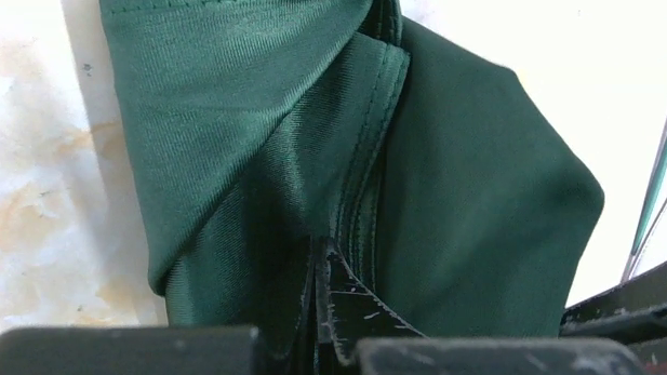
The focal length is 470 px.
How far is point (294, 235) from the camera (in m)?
0.133
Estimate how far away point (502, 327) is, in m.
0.116
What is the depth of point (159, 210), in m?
0.108
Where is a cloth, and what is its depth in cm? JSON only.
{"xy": [320, 123], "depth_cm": 13.0}
